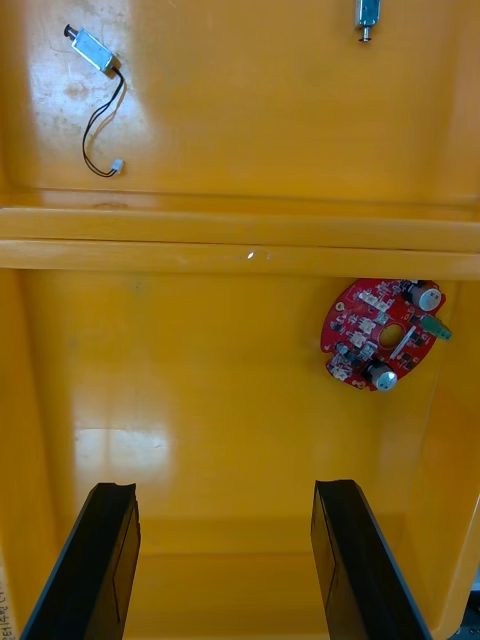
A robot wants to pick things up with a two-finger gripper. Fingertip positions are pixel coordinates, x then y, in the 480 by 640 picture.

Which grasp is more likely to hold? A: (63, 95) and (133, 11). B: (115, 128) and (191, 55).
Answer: A

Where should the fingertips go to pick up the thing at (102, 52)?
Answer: [[73, 74], [105, 21]]

